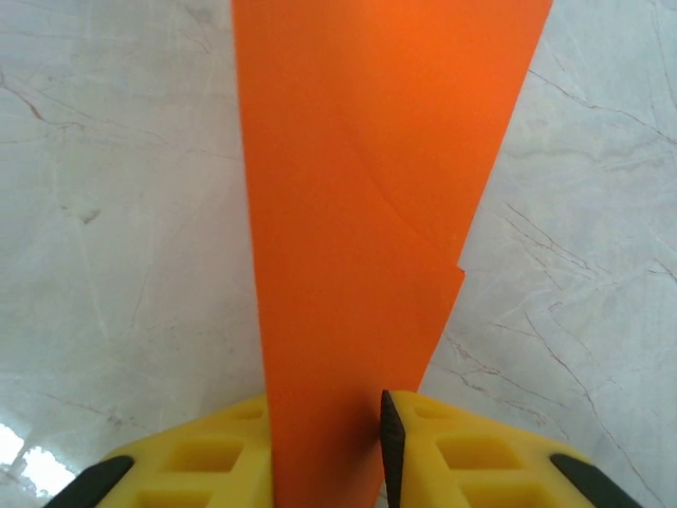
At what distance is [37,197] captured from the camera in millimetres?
93

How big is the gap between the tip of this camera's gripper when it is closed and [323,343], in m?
0.016

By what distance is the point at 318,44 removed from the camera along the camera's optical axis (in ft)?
0.379

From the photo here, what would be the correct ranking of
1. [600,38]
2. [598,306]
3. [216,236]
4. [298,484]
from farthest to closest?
[600,38] > [598,306] > [216,236] > [298,484]

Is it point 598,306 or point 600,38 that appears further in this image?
point 600,38

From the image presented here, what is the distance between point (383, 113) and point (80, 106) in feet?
0.252

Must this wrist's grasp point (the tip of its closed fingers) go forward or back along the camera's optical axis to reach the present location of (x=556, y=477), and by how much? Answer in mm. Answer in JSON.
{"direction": "back", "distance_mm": 37}

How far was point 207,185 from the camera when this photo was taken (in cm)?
10.2

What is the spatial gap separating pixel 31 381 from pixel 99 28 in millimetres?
86

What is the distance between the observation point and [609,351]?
11.9cm

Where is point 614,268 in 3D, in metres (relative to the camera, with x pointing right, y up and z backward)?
(0.086, -0.004, -0.126)

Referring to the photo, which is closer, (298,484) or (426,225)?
(298,484)

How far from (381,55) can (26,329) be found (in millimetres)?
112

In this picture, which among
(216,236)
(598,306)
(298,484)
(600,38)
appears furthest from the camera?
(600,38)

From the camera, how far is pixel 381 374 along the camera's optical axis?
101 mm

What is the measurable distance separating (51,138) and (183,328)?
0.178ft

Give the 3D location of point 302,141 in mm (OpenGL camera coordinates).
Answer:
(-8, 30, -108)

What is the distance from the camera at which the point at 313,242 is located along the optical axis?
10.4 cm

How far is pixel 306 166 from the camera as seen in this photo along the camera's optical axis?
107 mm

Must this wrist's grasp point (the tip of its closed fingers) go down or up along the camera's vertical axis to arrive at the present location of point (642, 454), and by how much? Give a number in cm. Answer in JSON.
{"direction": "down", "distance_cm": 2.0}

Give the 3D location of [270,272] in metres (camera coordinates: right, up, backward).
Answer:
(-0.015, -0.004, -0.100)

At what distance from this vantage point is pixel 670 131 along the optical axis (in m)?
0.143

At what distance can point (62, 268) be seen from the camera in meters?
0.091

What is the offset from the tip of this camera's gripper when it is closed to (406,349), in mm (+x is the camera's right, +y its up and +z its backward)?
(17, 11, -12)

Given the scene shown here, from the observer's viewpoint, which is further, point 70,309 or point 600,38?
point 600,38

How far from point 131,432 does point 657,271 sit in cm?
15.4

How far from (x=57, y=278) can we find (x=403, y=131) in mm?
93
